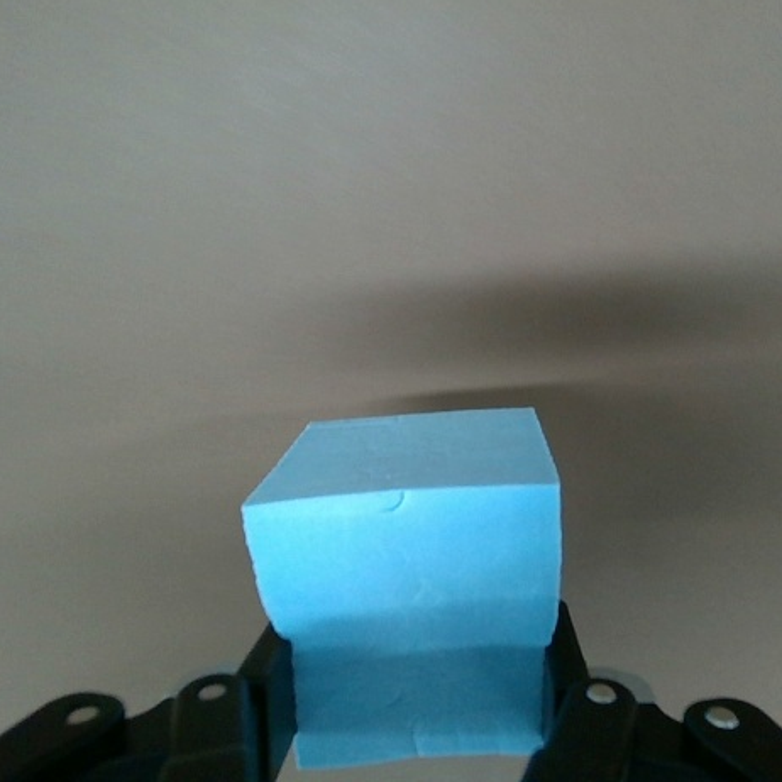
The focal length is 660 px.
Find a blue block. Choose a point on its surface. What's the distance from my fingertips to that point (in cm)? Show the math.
Where the fingertips would meet: at (424, 631), depth ≈ 16.4 cm
Blue block: at (405, 532), depth ≈ 12.8 cm
Forward = object depth - fingertip depth = 12.8 - 16.4 = -3.6 cm
Right of the fingertips ≈ -0.1 cm
Down from the fingertips ≈ -3.3 cm
Distance = √(forward² + right² + down²) = √((-3.6)² + (-0.1)² + (-3.3)²) = 4.9 cm
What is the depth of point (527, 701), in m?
0.137
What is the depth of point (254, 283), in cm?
22.2
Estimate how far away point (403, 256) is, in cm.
21.9
